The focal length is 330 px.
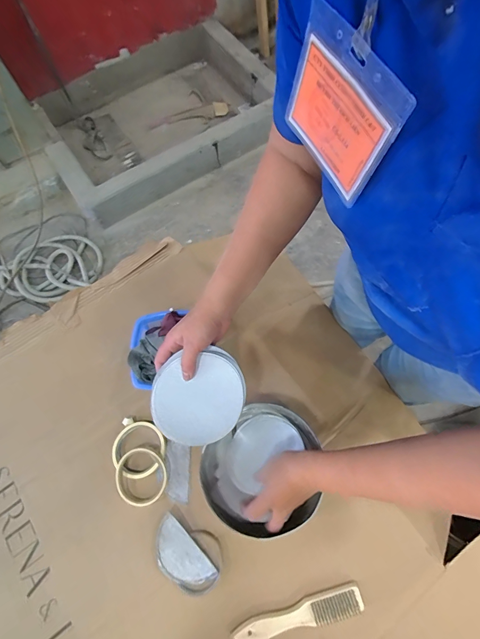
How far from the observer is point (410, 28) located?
16.9 centimetres

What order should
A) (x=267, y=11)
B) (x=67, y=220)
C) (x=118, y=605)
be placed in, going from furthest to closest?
(x=267, y=11)
(x=67, y=220)
(x=118, y=605)

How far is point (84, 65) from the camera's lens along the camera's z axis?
4.880ft

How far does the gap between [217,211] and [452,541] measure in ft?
4.45

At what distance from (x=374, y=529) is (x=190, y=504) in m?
0.31

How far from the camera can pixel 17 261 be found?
1404mm

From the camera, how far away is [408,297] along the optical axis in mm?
274

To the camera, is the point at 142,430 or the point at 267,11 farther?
the point at 267,11

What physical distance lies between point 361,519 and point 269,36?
88.47 inches

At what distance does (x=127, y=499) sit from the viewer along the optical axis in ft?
1.77

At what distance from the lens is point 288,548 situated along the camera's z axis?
52.5 centimetres

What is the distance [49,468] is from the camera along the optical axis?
0.58m

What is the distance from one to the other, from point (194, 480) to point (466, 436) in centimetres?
42.1

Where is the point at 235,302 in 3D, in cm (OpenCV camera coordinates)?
(-0.6, -2.3, 44.3)

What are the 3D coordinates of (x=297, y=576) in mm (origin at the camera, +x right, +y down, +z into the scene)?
(89, 401, 510)

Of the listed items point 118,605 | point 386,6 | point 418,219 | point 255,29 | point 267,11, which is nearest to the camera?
point 386,6

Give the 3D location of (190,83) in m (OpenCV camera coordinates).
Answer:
(-0.261, -1.250, 1.709)

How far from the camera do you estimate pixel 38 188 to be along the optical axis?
4.824 feet

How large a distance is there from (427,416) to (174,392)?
1102 millimetres

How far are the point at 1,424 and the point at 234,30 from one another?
2151mm

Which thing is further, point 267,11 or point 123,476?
point 267,11

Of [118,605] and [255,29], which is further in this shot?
[255,29]

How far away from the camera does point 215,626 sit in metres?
0.49
